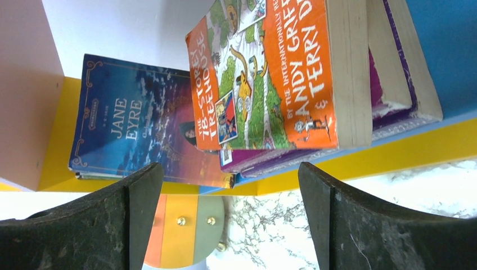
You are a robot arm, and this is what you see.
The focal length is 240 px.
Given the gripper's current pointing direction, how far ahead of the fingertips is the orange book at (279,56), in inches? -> In the gripper's forward direction, the gap from the tips to the orange book at (279,56) measures 1.7 inches.
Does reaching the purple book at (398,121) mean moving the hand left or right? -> To grasp the purple book at (398,121), the jaws have to slide right.
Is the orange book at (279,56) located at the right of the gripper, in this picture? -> Yes
